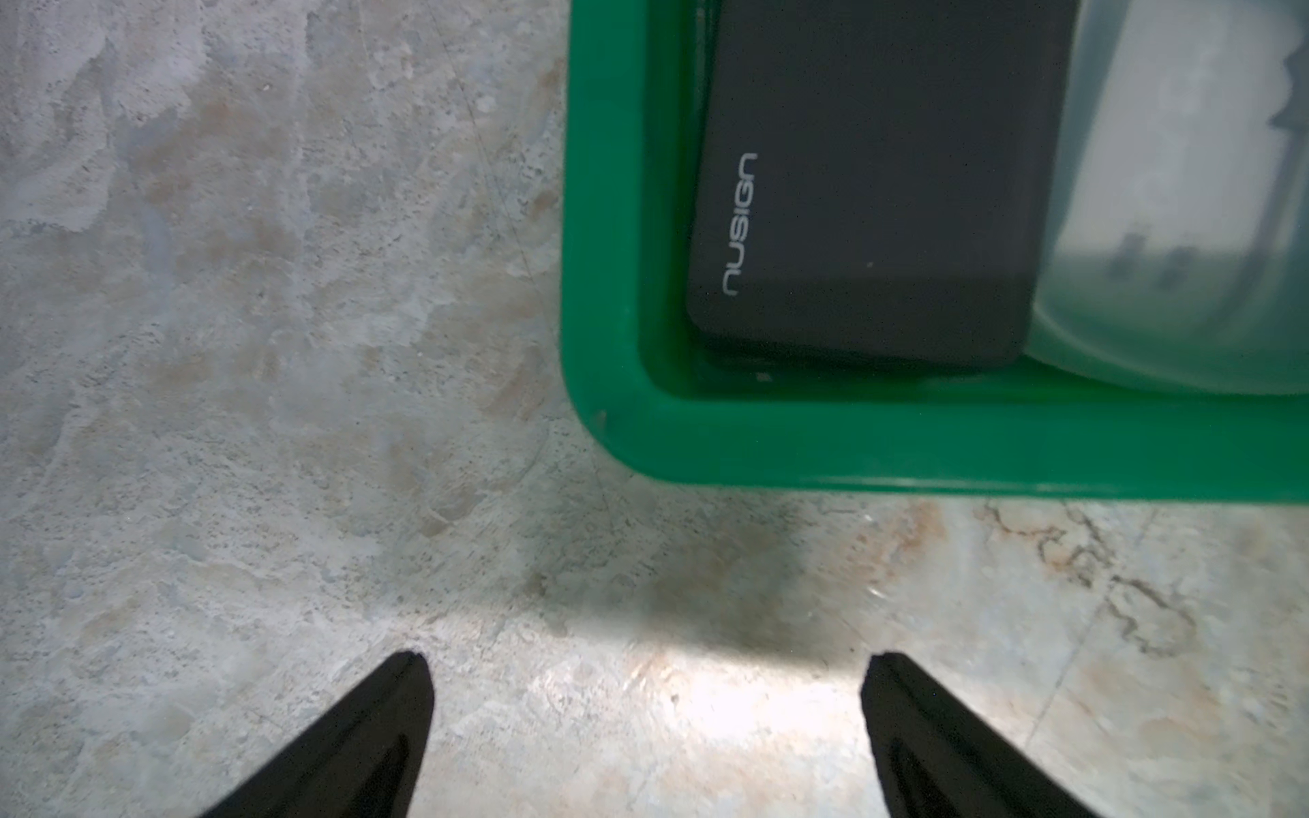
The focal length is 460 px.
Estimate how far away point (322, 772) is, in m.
0.065
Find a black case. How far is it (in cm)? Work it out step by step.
Pixel: (883, 120)
Edges: (702, 152), (1048, 188)
Apparent span = √((1048 - 702)² + (188 - 152)²) = 348 px
True span ≈ 6.8 cm
Depth = focal length × true span / apparent span = 460 × 6.8 / 348 = 9.0 cm
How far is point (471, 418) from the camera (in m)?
0.132
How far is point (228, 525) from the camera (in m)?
0.142
